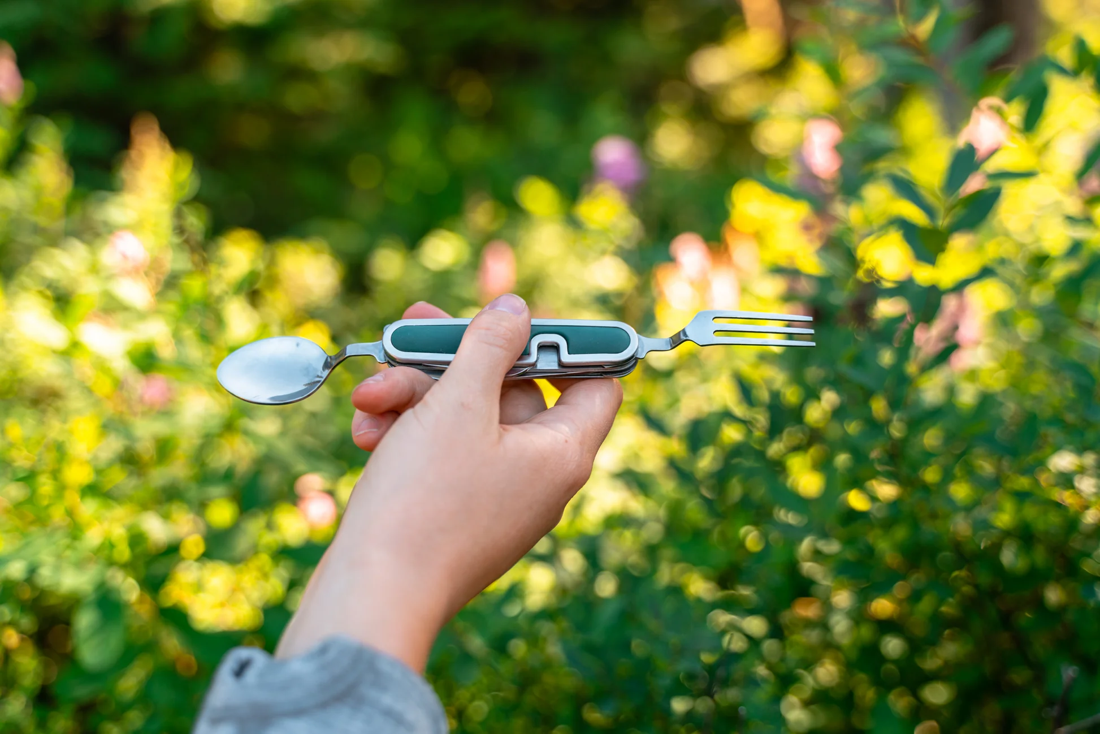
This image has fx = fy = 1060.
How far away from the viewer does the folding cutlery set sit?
Looking through the camera, the folding cutlery set is about 0.422 meters away.
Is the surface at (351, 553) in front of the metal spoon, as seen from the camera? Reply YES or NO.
YES.
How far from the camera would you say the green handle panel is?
From where the picture was taken, the green handle panel is about 0.422 meters away.
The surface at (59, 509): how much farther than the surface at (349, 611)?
Depth-wise, the surface at (59, 509) exceeds the surface at (349, 611) by 0.239 meters.
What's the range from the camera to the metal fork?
The distance between the camera and the metal fork comes out to 0.426 meters.
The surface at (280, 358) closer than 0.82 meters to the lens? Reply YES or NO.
YES.
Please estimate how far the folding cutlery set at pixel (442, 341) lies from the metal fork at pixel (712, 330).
The folding cutlery set at pixel (442, 341) and the metal fork at pixel (712, 330) sit about 0.108 meters from each other.
